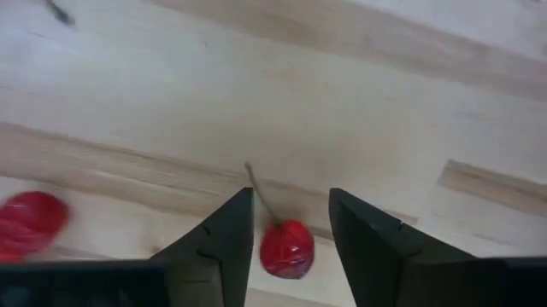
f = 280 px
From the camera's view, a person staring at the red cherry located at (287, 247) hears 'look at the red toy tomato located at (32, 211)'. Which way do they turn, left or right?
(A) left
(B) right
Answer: A
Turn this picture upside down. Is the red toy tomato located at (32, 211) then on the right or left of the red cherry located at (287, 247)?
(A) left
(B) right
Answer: B
